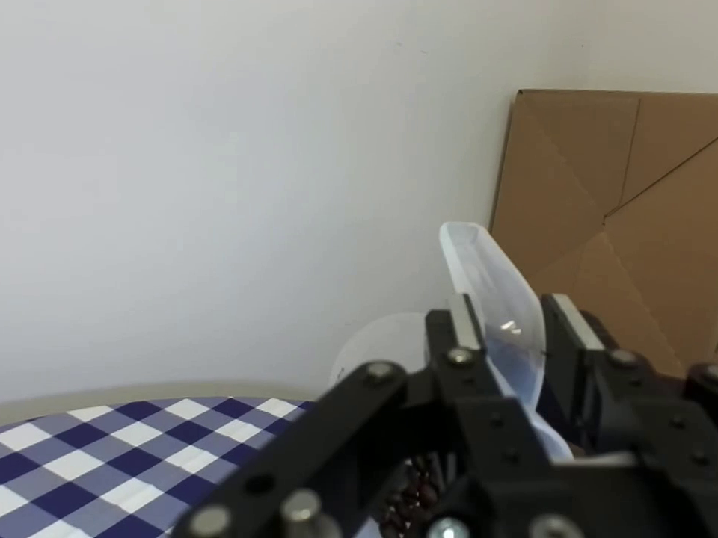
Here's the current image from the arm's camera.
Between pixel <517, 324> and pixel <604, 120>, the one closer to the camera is pixel <517, 324>.
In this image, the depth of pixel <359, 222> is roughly 986 mm.
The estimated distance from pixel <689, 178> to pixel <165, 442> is 992 mm.
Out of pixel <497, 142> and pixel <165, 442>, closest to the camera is pixel <165, 442>.
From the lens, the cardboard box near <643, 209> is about 1057 mm away.
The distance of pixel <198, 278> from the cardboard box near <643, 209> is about 847 mm.
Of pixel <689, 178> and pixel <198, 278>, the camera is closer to pixel <198, 278>.
